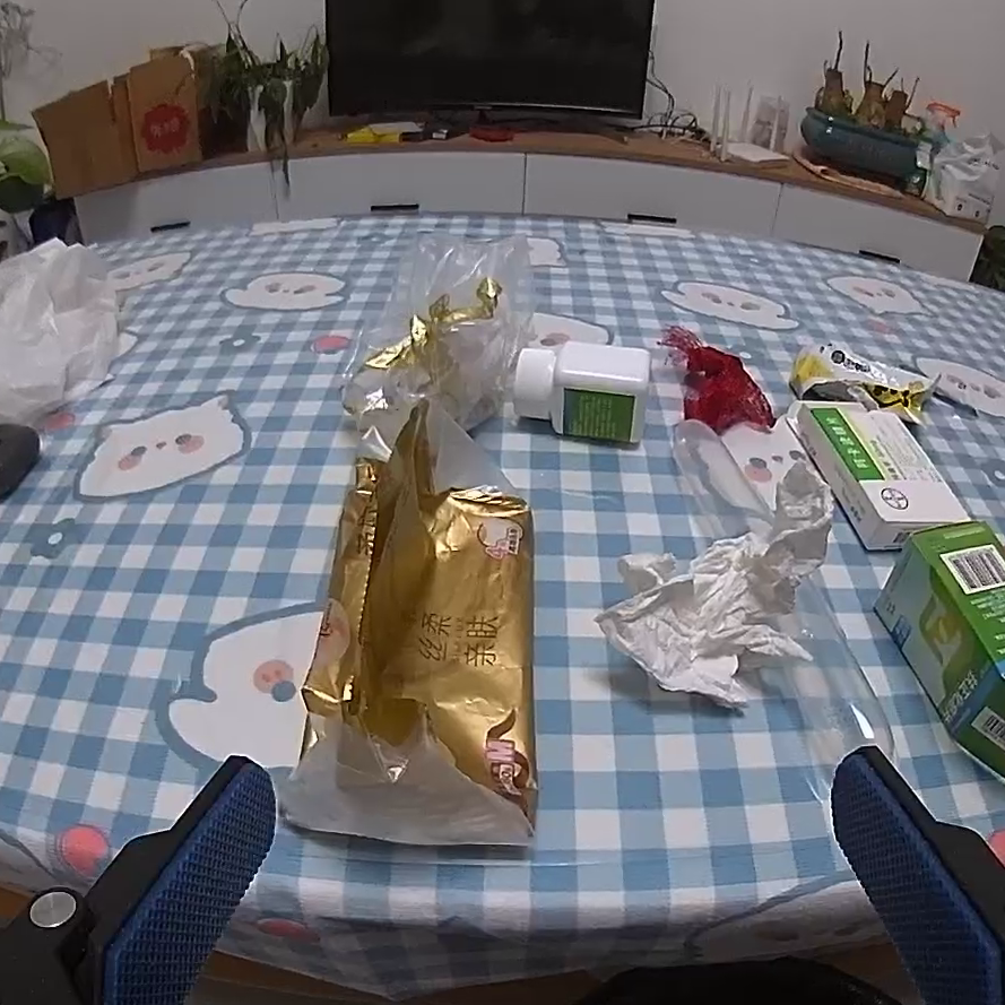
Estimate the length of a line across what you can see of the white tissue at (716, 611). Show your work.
True span: about 7.8 cm
Edge pixels: (632, 657), (825, 553)
Apparent span = sqrt((825 - 632)^2 + (657 - 553)^2) = 219 px
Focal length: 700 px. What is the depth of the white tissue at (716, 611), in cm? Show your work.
Distance = focal length * true span / apparent span = 700 * 7.8 / 219 = 24.9 cm
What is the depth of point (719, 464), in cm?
35.1
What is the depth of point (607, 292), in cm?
48.9
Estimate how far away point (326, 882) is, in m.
0.197
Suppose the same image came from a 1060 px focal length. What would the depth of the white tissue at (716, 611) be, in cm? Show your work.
Distance = focal length * true span / apparent span = 1060 * 7.8 / 219 = 37.8 cm
